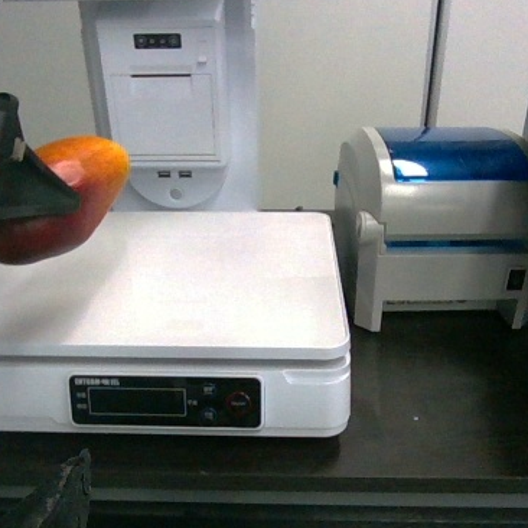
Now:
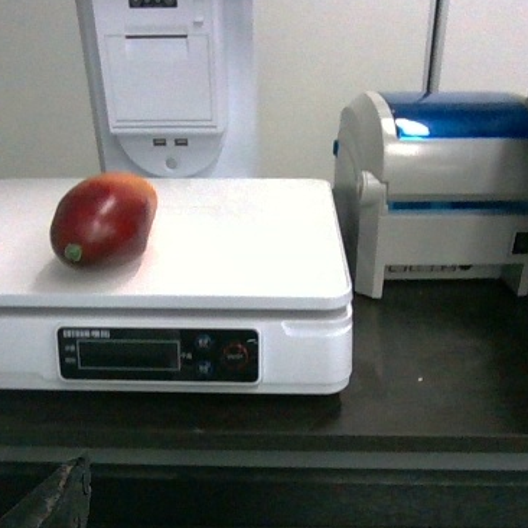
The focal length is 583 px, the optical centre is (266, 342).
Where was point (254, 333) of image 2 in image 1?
[257, 382]
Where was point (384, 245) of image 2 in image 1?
[382, 282]
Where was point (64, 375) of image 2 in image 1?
[76, 420]
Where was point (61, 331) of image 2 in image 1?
[72, 378]
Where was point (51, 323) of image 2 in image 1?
[63, 372]
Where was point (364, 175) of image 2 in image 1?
[362, 215]
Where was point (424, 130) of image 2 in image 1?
[421, 171]
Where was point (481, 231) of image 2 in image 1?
[476, 268]
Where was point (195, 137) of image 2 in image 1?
[199, 170]
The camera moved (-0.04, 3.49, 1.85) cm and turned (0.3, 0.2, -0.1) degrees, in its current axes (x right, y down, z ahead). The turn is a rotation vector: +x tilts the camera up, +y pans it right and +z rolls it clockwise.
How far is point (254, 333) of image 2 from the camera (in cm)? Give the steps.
Same point in image 1: (257, 382)
Lens distortion: small
With the camera's turn undone = (257, 382) rotated by (-0.3, -0.2, 0.1) degrees = (255, 385)
Disparity in y = 385 − 333 = 52 px
Pixels from centre = 385 − 342 = 43 px
Depth = (focal length × move down − pixels from centre × move ahead) / disparity = (583 × 3.49 − 43 × 1.85) / 52 = (2034.67 − 79.55) / 52 = 1955.12 / 52 = 37.6 cm
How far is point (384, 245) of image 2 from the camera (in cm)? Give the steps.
Same point in image 1: (382, 282)
Lens distortion: small
With the camera's turn undone = (382, 282) rotated by (-0.3, -0.2, 0.1) degrees = (380, 285)
Disparity in y = 285 − 245 = 40 px
Pixels from centre = 285 − 342 = -57 px
Depth = (focal length × move down − pixels from centre × move ahead) / disparity = (583 × 3.49 − (-57) × 1.85) / 40 = (2034.67 − (-105.45)) / 40 = 2140.12 / 40 = 53.5 cm
